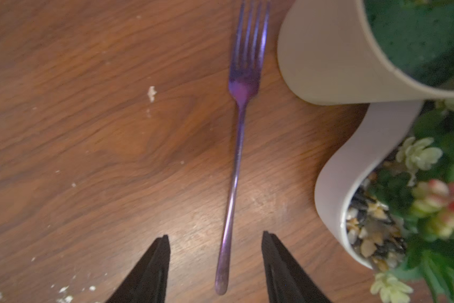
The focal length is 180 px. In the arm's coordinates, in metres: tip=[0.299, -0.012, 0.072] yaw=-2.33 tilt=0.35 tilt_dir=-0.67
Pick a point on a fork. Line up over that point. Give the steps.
Fork: pixel (247, 60)
Spot straight below the gripper: (211, 200)
Error right in the image ≈ 0.026 m
Error up in the image ≈ 0.105 m
Image right, in the arm's axes = (cos(yaw), sin(yaw)) = (cos(-2.33), sin(-2.33)) = (-0.688, -0.725)
Image up, in the arm's axes = (-sin(yaw), cos(yaw)) = (0.725, -0.688)
Move = error right * image right + error up * image up = 0.026 * (-0.688, -0.725) + 0.105 * (0.725, -0.688) = (0.058, -0.091) m
New position = tip + move = (0.299, -0.012) + (0.058, -0.091) = (0.357, -0.103) m
Length of the move = sqrt(0.058^2 + (-0.091)^2) = 0.108 m
Lined up to begin with (within 0.02 m)? 0.108 >= 0.02, so no
